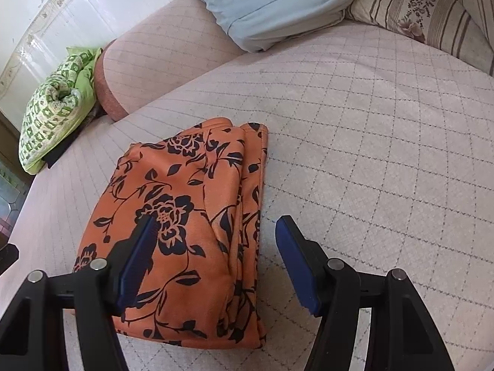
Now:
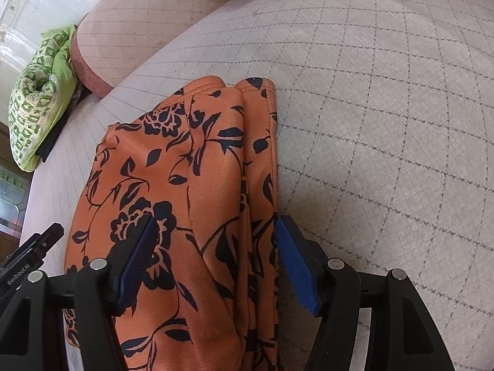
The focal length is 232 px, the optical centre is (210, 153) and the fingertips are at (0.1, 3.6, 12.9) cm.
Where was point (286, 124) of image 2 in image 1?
[273, 157]
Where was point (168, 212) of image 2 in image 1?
[187, 201]
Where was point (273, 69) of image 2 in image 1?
[269, 118]
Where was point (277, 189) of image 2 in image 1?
[261, 197]
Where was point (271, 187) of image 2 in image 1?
[258, 194]
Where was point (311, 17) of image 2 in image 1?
[303, 80]
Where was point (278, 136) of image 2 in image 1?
[266, 165]
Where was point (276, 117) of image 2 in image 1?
[266, 152]
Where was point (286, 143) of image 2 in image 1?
[271, 170]
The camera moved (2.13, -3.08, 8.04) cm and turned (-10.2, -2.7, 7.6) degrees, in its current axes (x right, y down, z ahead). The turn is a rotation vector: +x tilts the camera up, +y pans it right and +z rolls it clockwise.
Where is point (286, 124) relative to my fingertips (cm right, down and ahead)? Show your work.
Same point in image 1: (273, 157)
Lens distortion: small
Corrected for the turn = (273, 157) rotated by (10.2, 2.7, -7.6) degrees = (283, 106)
Parallax in y = 106 − 124 = -18 px
Pixels from centre = 106 − 153 = -47 px
Depth = (focal length × move down − pixels from centre × move ahead) / parallax = (232 × (-3.08) − (-47) × 8.04) / (-18) = (-714.56 − (-377.88)) / (-18) = -336.68 / (-18) = 18.7 cm
Right of the camera ≈ 6.5 cm
Down from the camera ≈ -2.4 cm
From the fingertips = (right, down, depth) − fingertips = (6.5, -2.4, 18.7) − (0.1, 3.6, 12.9) = (6.4, -6.0, 5.8) cm
Between the fingers? no
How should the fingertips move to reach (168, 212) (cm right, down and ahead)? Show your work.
Same point in image 1: (187, 201)
Lens distortion: small
Corrected for the turn = (187, 201) rotated by (10.2, 2.7, -7.6) degrees = (202, 161)
Parallax in y = 161 − 212 = -51 px
Pixels from centre = 161 − 153 = 8 px
Depth = (focal length × move down − pixels from centre × move ahead) / parallax = (232 × (-3.08) − 8 × 8.04) / (-51) = (-714.56 − 64.32) / (-51) = -778.88 / (-51) = 15.3 cm
Right of the camera ≈ -2.9 cm
Down from the camera ≈ 4.0 cm
From the fingertips = (right, down, depth) − fingertips = (-2.9, 4.0, 15.3) − (0.1, 3.6, 12.9) = (-3.0, 0.4, 2.4) cm
Between the fingers? no
